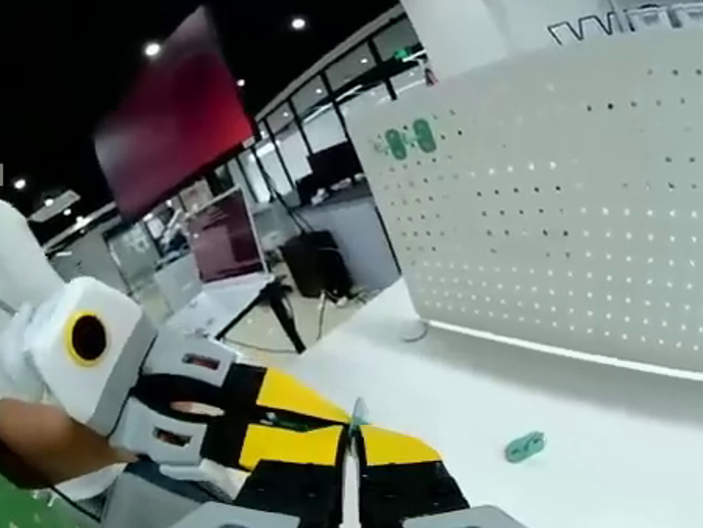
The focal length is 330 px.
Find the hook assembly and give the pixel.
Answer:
(352,420)

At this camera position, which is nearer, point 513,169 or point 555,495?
point 555,495

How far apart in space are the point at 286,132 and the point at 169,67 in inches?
186.96

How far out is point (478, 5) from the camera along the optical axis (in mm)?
1776

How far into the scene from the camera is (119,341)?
140mm

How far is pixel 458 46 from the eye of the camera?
211.8cm

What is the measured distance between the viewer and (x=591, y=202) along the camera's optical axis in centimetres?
26.5

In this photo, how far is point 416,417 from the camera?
39.2cm

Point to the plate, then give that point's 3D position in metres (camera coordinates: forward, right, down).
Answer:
(627,199), at (0.230, 0.264, -0.065)

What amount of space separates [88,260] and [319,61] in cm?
487.8

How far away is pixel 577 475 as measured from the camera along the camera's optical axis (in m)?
0.217

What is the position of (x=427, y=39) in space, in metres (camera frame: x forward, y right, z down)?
(2.272, 0.638, -1.903)

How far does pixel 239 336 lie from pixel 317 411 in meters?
2.996

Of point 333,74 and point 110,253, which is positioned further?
point 110,253

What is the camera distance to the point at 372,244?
8.140 feet

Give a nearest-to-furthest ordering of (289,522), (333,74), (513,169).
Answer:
(289,522)
(513,169)
(333,74)

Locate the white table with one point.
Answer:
(627, 489)

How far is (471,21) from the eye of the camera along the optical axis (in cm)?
191.1

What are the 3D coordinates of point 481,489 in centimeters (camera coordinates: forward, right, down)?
(25.8, 13.3, 22.8)

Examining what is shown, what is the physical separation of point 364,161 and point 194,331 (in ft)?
1.782
